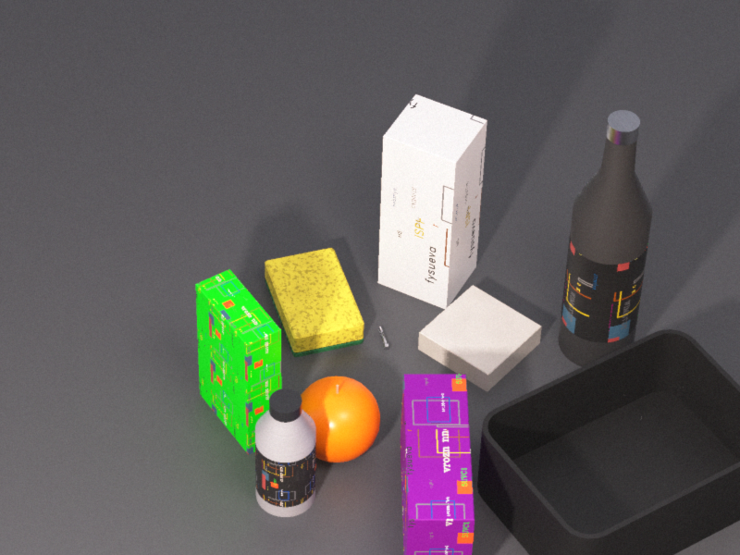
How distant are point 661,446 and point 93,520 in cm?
55.1

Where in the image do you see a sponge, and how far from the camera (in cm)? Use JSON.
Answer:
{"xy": [314, 302], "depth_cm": 257.6}

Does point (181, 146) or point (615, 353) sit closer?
point (615, 353)

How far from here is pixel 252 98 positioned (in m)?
2.832

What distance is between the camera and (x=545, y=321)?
2607 mm

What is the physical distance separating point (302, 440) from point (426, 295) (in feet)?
1.023

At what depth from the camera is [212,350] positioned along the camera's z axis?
8.029ft

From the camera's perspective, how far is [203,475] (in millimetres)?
2456

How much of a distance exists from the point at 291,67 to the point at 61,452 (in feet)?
1.975

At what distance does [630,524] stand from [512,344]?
0.293m

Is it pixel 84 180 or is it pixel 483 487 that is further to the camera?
pixel 84 180

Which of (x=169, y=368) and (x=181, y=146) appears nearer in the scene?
(x=169, y=368)

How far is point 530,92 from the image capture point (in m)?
2.848

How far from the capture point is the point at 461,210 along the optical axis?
8.329ft

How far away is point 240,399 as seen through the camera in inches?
95.74

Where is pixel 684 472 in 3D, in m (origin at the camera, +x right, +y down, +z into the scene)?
(0.302, 0.187, 2.469)

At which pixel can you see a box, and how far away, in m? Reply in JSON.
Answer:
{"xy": [436, 466], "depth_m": 2.341}

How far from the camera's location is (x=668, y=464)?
2.475 metres

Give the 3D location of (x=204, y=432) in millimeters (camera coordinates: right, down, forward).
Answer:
(-160, 150, 2494)
